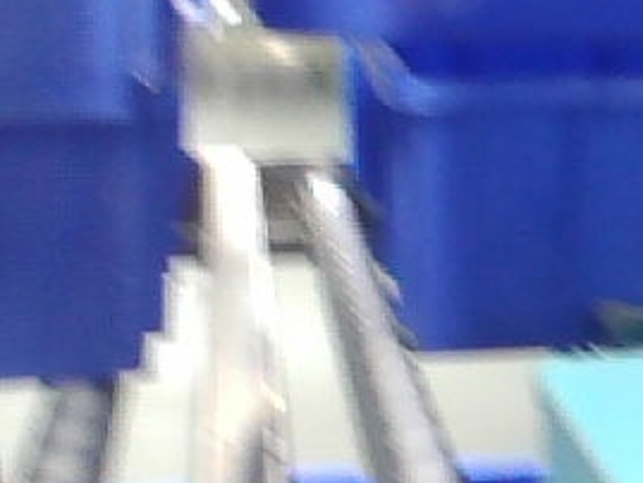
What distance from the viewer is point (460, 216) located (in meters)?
0.677

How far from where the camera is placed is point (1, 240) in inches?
22.96

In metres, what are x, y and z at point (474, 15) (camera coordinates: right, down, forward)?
(0.097, -0.144, 0.743)

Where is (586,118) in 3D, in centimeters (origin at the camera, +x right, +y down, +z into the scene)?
(15.0, -7.0, 65.8)

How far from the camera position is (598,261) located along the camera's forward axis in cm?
68.7

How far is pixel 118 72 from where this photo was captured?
521 mm

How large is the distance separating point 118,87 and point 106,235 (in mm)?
96

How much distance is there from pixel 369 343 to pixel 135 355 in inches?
4.91

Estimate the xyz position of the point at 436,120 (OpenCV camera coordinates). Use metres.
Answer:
(0.064, -0.067, 0.652)

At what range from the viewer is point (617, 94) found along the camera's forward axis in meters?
0.655

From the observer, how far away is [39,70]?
51.1cm

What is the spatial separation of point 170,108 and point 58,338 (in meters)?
0.134

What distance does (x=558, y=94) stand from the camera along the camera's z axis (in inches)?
25.70

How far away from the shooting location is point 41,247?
58.8cm

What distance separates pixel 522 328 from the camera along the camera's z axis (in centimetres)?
70.7

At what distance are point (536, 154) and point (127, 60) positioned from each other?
25.3 cm
